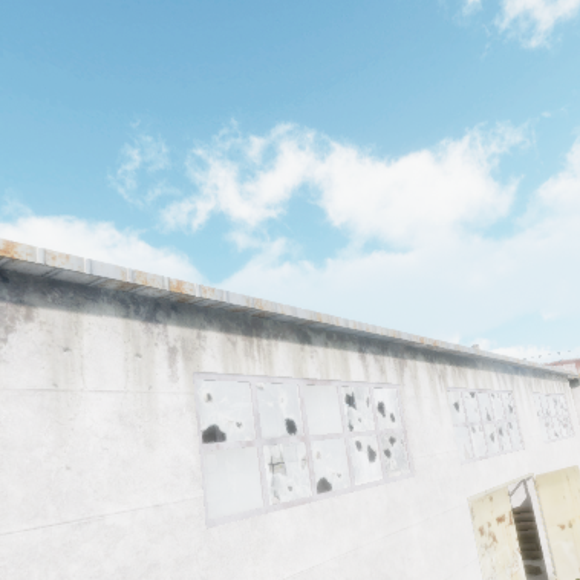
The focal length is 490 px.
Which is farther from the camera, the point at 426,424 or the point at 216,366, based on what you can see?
the point at 426,424

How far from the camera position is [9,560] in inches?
186

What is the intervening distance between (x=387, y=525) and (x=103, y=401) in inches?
234

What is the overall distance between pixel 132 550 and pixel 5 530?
1.31 m

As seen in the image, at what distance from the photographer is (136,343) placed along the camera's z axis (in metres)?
6.50

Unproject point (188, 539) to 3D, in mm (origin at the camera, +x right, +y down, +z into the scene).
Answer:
(-1235, 3150, 5971)

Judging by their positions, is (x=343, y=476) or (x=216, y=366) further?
(x=343, y=476)

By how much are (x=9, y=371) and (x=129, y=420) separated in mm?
1334

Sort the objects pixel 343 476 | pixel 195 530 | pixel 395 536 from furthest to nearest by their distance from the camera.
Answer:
pixel 343 476
pixel 395 536
pixel 195 530

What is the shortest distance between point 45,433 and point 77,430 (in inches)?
12.5

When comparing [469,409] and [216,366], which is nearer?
[216,366]

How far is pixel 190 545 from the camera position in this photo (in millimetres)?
5957

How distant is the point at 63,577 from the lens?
494 centimetres

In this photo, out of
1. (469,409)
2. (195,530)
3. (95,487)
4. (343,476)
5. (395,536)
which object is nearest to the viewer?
(95,487)

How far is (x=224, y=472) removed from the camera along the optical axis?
16.4m

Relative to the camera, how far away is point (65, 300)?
607 cm

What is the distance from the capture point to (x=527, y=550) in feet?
61.1

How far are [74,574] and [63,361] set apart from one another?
2.23 metres

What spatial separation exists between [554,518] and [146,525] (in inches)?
598

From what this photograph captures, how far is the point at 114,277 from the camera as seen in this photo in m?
6.14

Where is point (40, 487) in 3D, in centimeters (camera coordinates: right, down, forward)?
(-247, 204, 513)

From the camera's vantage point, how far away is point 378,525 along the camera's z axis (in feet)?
28.3

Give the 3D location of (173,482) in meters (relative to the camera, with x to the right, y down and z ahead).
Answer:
(-1.42, 2.46, 6.12)
